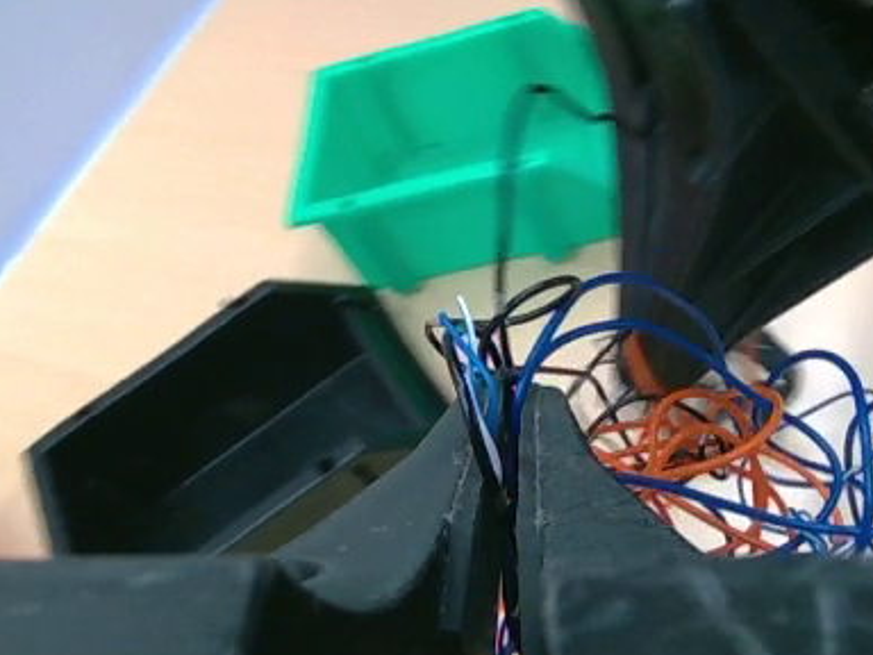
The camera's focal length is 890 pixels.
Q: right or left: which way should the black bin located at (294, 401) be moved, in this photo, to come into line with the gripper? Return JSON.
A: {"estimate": "right"}
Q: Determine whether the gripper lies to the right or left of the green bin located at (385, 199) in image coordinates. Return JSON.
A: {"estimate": "right"}
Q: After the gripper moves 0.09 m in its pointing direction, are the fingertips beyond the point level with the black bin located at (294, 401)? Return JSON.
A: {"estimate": false}
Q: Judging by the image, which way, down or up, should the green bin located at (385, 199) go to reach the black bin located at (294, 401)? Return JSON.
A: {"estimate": "down"}
